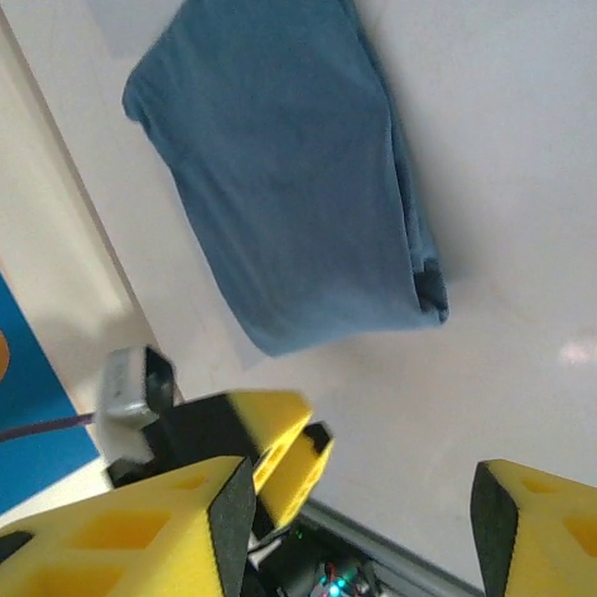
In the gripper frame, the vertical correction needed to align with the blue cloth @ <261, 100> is 2.0 in up.
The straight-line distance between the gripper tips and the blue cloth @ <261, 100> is 9.2 in.
